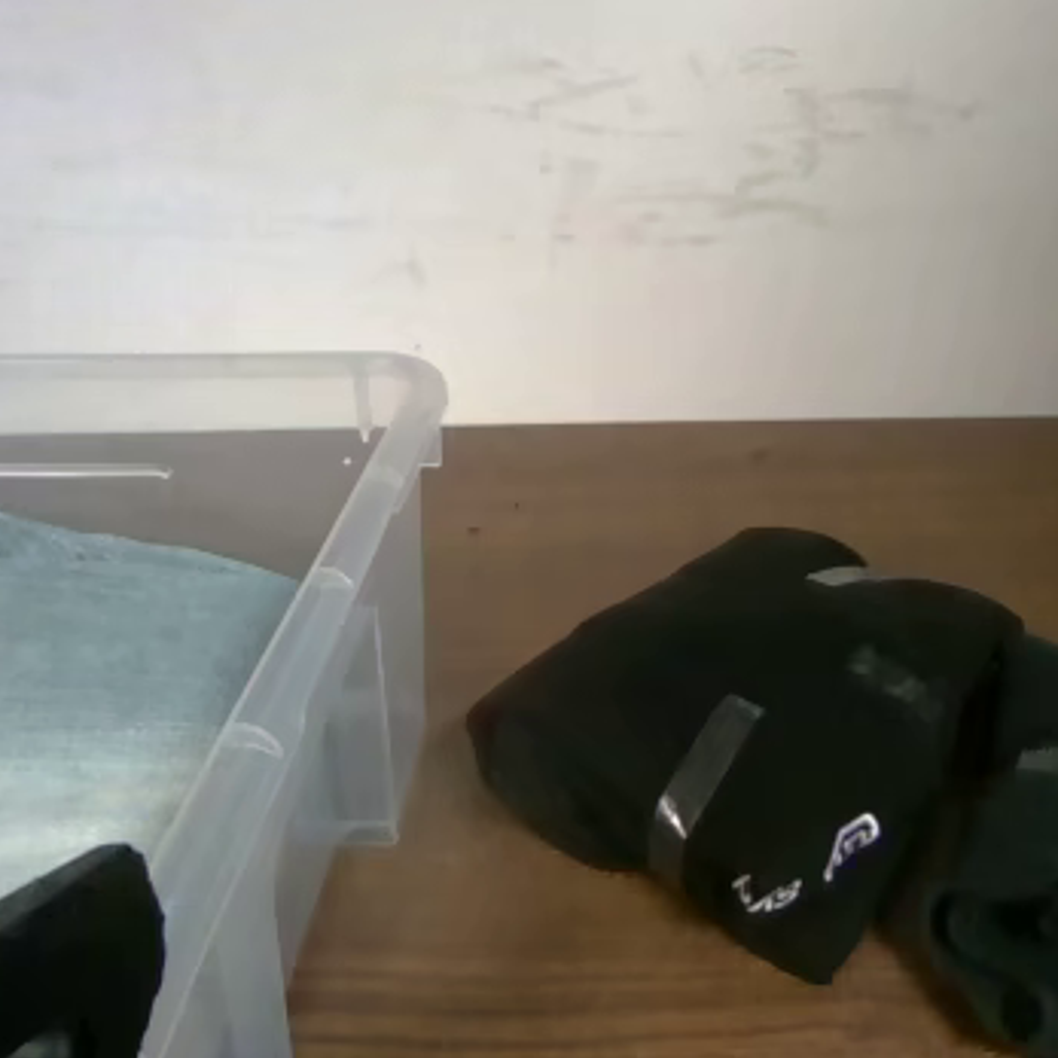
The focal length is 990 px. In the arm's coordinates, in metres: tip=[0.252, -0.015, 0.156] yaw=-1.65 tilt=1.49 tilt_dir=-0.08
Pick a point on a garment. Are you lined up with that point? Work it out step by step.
Garment: at (775, 660)
Spot straight below the gripper: below the image
Gap right in the image ≈ 0.047 m
Gap up in the image ≈ 0.201 m
Image right, in the arm's axes = (cos(yaw), sin(yaw)) = (cos(-1.65), sin(-1.65)) = (-0.079, -0.997)
Image up, in the arm's axes = (-sin(yaw), cos(yaw)) = (0.997, -0.079)
Move = gap right × image right + gap up × image up = 0.047 × (-0.079, -0.997) + 0.201 × (0.997, -0.079) = (0.197, -0.063) m
Target = tip + move = (0.252, -0.015) + (0.197, -0.063) = (0.449, -0.078) m
Length of the move = √(0.197² + (-0.063)²) = 0.207 m
Lined up (within 0.02 m)? 0.207 ≥ 0.02, so no
